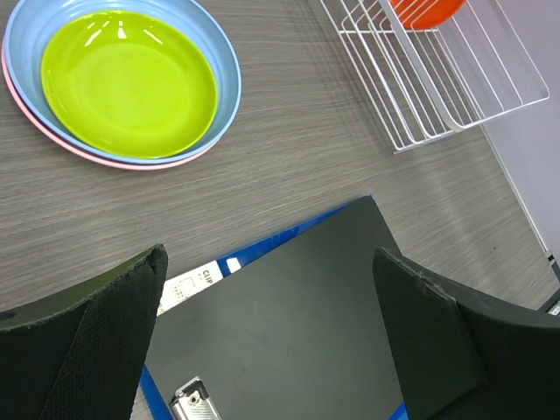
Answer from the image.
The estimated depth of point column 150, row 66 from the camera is 34.1 centimeters.
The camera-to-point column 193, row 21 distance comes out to 36.7 centimeters.
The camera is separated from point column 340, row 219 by 39.9 centimeters.
